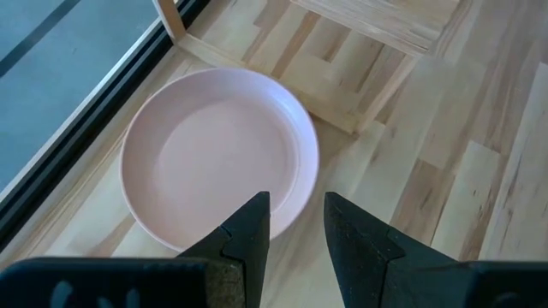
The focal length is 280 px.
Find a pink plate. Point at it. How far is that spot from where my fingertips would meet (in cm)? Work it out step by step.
Where the fingertips would meet: pixel (301, 205), depth ~ 11.0 cm
Pink plate: pixel (221, 141), depth ~ 30.5 cm
Forward = object depth - fingertip depth = 30.5 - 11.0 = 19.5 cm
Right of the fingertips ~ -7.0 cm
Down from the fingertips ~ -3.6 cm
Distance = sqrt(forward**2 + right**2 + down**2) = sqrt(19.5**2 + (-7.0)**2 + (-3.6)**2) = 21.0 cm
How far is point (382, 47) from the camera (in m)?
0.347
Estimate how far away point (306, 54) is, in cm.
34.3
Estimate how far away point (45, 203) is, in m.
0.283
